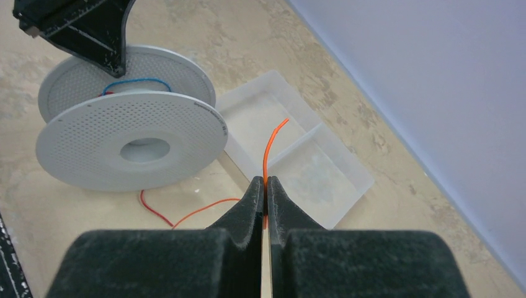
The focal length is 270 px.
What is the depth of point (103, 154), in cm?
28.2
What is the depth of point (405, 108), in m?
0.642
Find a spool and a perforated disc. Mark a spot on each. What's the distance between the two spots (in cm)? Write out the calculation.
Spool: at (126, 141), depth ≈ 27.8 cm
Perforated disc: at (92, 154), depth ≈ 27.7 cm
Offset in the image plane ≈ 3.8 cm
Depth offset = 27.8 − 27.7 = 0.1 cm
Straight-line distance = √(offset in the image plane² + depth offset²) = √(3.8² + 0.1²) = 3.8 cm
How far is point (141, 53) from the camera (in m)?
0.273
